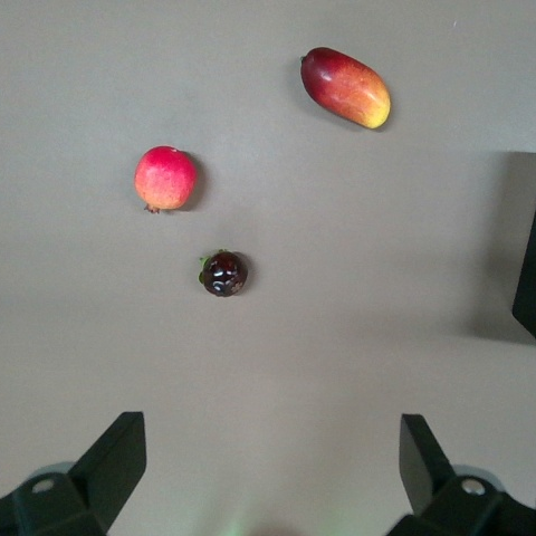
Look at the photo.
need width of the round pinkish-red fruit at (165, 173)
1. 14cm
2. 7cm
2
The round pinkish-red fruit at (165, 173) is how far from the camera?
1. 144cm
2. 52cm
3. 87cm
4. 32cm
2
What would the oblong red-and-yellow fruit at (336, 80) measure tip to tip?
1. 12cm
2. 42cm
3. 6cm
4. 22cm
1
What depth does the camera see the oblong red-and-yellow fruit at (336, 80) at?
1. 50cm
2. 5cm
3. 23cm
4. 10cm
1
